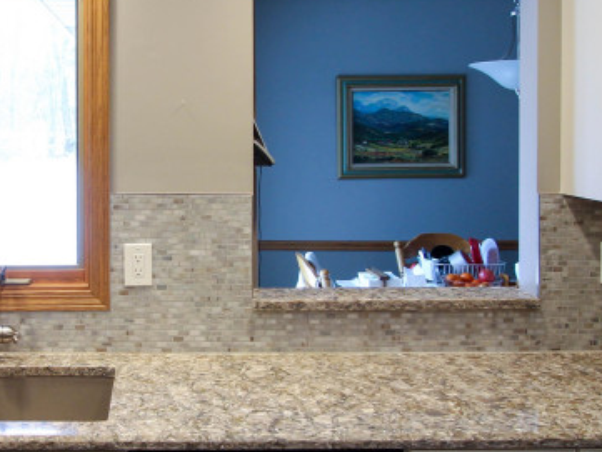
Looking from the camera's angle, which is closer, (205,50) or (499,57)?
(205,50)

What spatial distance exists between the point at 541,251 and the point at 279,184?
4324 mm

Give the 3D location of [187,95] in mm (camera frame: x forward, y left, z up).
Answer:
(3326, 276, 313)

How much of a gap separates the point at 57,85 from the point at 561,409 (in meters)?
1.46

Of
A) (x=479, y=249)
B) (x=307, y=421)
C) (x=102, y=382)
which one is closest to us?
(x=307, y=421)

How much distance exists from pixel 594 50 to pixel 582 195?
336 mm

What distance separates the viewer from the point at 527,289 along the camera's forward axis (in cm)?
347

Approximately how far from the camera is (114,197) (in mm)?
3310

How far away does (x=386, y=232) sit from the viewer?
770 centimetres

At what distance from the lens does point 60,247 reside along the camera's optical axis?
3378 mm

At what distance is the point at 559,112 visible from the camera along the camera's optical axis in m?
3.42

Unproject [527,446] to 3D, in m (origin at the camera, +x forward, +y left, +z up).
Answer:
(2.60, -0.43, -0.42)

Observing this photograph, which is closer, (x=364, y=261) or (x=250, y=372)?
(x=250, y=372)

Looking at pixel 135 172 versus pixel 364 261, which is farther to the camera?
pixel 364 261

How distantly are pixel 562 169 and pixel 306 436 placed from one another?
3.86ft

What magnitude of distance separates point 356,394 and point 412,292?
62 centimetres

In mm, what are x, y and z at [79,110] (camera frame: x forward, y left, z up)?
(3346, 545, 281)

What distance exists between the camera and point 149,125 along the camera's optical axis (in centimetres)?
332

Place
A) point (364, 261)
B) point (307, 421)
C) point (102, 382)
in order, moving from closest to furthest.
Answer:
point (307, 421) → point (102, 382) → point (364, 261)

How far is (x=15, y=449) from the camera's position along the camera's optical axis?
99.1 inches

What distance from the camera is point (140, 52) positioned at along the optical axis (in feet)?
10.9

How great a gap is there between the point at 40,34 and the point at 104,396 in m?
0.91

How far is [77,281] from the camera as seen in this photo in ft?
10.9
